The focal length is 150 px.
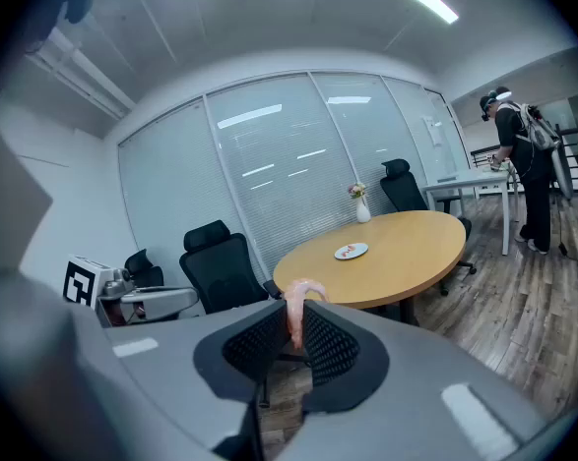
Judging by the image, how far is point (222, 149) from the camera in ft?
3.74

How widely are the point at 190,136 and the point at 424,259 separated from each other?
5.873 feet

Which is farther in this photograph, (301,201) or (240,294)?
(301,201)

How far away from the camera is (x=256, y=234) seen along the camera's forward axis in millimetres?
1236

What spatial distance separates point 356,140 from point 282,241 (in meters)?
1.24

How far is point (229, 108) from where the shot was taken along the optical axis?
110.7 cm

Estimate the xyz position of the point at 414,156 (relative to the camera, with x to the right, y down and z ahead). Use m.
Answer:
(1.517, -0.898, 1.353)

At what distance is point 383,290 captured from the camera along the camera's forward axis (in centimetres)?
32.5

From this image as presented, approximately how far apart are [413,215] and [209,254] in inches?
55.48

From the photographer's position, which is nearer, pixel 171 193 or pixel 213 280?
pixel 213 280

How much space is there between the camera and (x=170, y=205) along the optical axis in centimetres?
111.8

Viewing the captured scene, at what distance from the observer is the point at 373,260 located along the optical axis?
483mm

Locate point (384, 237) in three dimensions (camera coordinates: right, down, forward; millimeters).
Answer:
(457, 35, 635)

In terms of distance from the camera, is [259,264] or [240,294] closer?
[240,294]

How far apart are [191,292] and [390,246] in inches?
25.59

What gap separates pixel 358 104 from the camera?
122.7 cm

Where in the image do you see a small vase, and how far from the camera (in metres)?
(363,209), 1.045 metres

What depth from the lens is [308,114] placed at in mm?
1188

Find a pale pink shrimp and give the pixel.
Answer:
(296, 302)
